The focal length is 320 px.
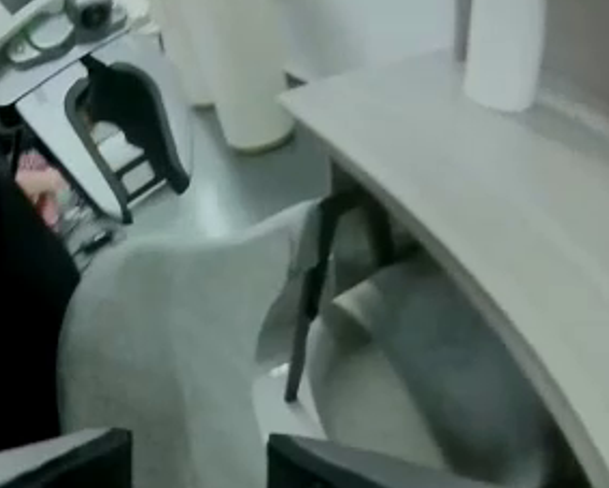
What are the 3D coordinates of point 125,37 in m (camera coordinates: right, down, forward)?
(-0.108, -0.142, 0.175)

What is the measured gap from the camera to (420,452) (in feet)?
1.343

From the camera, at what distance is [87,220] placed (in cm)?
109.3

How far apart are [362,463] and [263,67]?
125.8 centimetres

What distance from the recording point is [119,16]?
0.526 feet

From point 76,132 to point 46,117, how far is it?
20 millimetres

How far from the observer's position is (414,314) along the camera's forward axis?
0.553 m

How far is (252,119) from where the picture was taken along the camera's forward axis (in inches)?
48.70

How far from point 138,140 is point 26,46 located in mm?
107

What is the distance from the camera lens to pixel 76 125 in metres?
0.155

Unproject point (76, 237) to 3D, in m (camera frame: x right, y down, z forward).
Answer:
(-0.864, -0.040, 1.038)

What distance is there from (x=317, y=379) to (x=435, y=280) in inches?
10.79

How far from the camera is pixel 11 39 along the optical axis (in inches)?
4.52

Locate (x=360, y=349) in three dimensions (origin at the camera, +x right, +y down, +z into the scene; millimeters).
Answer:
(95, 167, 523)

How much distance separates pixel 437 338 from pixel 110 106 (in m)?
0.539

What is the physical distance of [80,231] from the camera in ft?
3.466

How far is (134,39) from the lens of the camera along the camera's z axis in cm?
18.0
